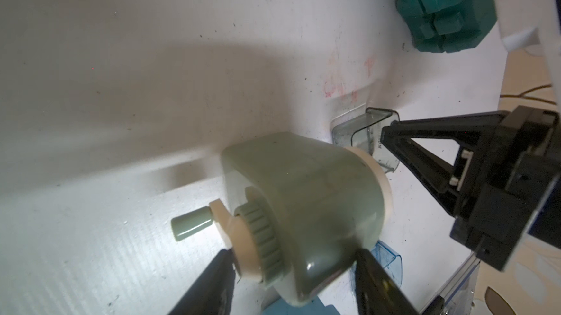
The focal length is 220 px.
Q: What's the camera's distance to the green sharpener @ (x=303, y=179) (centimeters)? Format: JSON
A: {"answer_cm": 9.2}
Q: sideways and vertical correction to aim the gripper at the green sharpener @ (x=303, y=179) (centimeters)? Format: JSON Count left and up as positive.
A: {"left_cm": -0.4, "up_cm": 3.2}
